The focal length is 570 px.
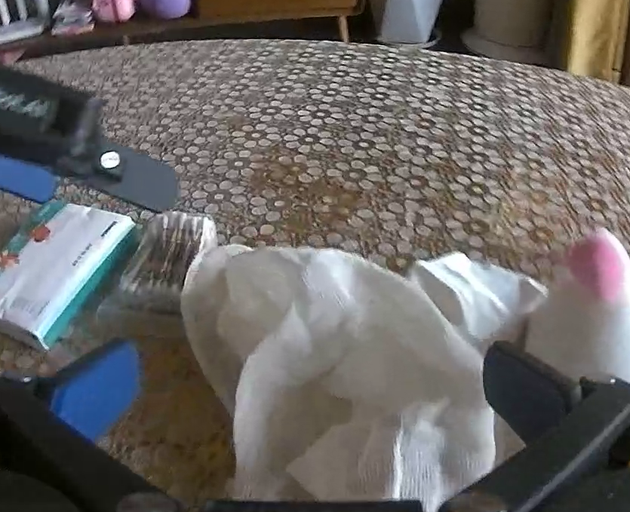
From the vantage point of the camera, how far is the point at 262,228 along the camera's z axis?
15.44 inches

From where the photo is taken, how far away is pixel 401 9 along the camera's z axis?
1585 millimetres

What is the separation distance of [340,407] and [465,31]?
69.01 inches

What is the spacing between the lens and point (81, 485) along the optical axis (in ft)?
0.215

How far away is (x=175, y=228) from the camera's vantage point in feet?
1.182

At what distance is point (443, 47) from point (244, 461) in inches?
66.48

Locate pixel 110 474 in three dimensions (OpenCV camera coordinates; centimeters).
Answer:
(-2.8, 3.0, 6.9)

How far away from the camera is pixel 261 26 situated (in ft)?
5.400

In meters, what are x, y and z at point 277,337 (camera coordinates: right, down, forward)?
(-0.018, 0.039, 0.266)

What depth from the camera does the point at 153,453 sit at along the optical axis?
265 millimetres

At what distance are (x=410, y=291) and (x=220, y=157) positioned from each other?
0.824 feet

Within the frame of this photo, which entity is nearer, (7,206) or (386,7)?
(7,206)

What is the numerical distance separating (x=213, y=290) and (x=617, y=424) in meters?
0.249

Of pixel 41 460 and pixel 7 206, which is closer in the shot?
pixel 41 460

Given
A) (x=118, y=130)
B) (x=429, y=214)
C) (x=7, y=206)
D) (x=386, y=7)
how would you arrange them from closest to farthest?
(x=429, y=214) → (x=7, y=206) → (x=118, y=130) → (x=386, y=7)

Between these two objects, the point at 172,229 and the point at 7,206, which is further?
the point at 7,206

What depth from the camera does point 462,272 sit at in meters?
0.340

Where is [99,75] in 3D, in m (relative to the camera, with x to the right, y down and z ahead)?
(-0.255, -0.210, 0.603)

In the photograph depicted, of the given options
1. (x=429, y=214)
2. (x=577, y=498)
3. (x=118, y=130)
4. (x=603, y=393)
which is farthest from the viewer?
(x=118, y=130)

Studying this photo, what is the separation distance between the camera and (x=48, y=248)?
1.148ft

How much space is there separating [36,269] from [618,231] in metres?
0.407

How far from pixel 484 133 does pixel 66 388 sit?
1.449ft

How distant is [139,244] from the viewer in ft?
1.222
